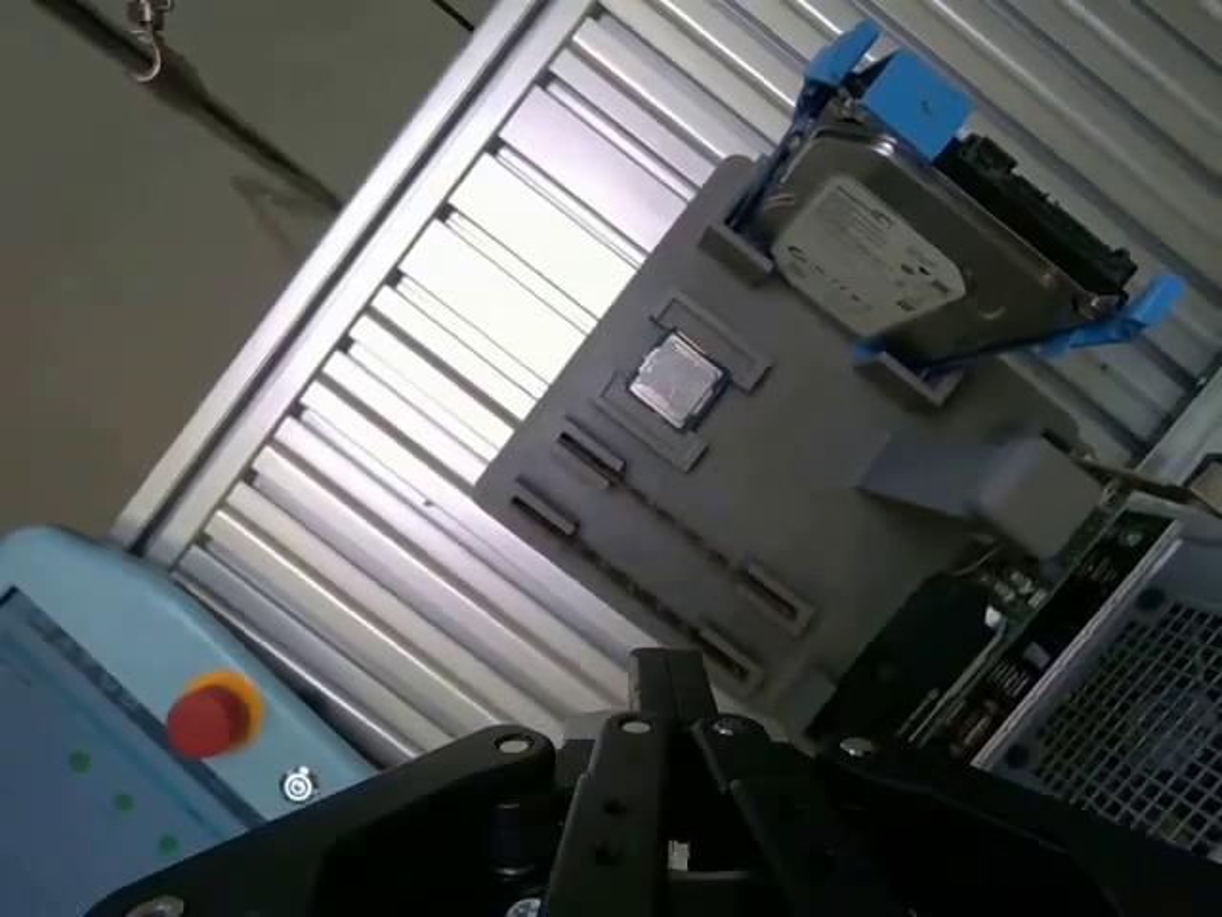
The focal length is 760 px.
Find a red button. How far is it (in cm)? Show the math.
Location: (209, 709)
Endpoints: (208, 686), (208, 757)
Size in pixels = 757 − 686 = 71 px
Actual size ≈ 3.0 cm
Depth = focal length × actual size / size in pixels = 760 × 3.0 / 71 = 32.1 cm
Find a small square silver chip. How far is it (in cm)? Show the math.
Location: (673, 381)
Endpoints: (648, 356), (706, 406)
Size in pixels = √((706 − 648)² + (406 − 356)²) = 77 px
Actual size ≈ 3.5 cm
Depth = focal length × actual size / size in pixels = 760 × 3.5 / 77 = 34.5 cm
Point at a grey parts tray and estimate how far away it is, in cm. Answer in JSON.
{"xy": [800, 497], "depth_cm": 35.9}
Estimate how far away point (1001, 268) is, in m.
0.22
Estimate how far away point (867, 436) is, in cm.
35.7
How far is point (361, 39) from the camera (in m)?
1.11
